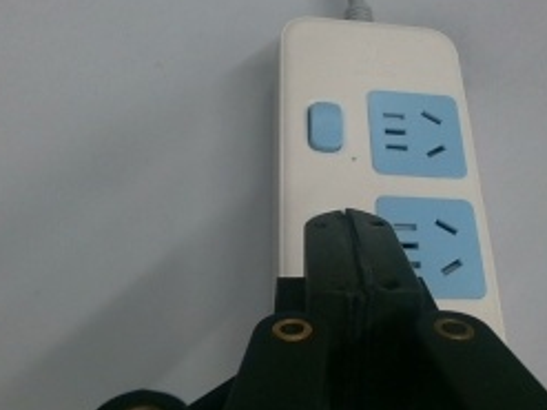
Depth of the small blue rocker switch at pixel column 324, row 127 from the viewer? About 6.5 in.
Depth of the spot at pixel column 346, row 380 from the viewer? About 3.1 in.
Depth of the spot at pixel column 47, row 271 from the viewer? About 6.7 in.
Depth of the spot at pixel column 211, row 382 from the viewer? About 6.3 in.
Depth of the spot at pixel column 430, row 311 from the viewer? About 3.0 in.
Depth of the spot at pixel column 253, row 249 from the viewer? About 7.0 in.
